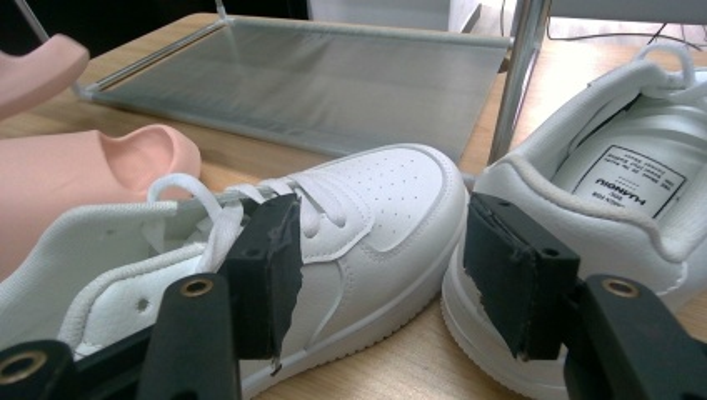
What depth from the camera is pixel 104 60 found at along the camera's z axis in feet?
1.696

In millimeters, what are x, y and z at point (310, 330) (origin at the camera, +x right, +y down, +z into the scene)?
(-17, 55, 152)

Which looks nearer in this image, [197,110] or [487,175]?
[487,175]

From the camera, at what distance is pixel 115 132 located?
370 mm

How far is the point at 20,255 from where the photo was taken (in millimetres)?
200

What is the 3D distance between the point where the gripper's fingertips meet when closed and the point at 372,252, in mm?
50

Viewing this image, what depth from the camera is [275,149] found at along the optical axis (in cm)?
32.2

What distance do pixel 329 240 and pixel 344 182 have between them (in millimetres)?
39

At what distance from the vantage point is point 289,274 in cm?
8.7

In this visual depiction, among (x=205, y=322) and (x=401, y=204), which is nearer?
(x=205, y=322)

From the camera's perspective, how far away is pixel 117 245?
0.142 metres

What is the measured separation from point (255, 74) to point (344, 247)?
13.57 inches

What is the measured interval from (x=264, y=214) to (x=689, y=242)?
139 millimetres

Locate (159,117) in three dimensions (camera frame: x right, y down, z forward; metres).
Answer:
(-0.206, -0.089, 0.385)

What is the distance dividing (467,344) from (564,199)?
8.4 cm

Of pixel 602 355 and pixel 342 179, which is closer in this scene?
pixel 602 355

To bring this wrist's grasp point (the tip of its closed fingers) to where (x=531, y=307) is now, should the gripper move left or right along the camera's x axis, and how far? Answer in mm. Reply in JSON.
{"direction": "right", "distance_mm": 27}

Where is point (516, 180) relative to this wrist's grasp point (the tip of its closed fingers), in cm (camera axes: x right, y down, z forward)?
(4.7, -1.5, 1.1)

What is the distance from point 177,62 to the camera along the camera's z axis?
482mm

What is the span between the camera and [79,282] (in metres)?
0.143

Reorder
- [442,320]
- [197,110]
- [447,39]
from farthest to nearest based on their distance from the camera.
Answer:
[447,39] → [197,110] → [442,320]

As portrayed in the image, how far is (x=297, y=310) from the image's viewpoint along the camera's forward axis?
145mm

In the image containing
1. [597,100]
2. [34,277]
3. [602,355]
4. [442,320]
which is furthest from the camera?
[442,320]

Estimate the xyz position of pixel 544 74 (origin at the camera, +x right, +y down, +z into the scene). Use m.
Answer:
(0.200, -0.131, 0.372)

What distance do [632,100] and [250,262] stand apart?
0.817ft

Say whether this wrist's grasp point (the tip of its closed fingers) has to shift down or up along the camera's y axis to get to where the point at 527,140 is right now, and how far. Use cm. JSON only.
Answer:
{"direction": "up", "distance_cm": 3.6}
